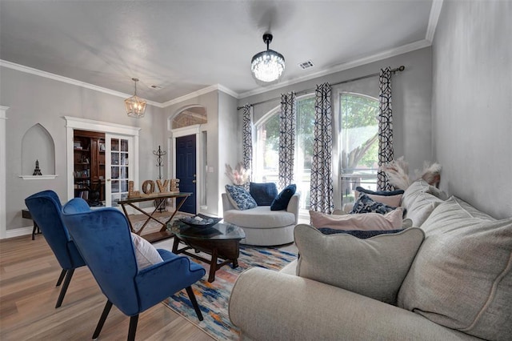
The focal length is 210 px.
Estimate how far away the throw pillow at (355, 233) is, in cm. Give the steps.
Edges: (318, 229), (401, 231)
Real size ≈ 35.9 cm
Size in the image = √((401 - 318)² + (231 - 229)²) = 83 px
Depth = focal length × real size / size in the image = 210 × 35.9 / 83 = 90.8 cm
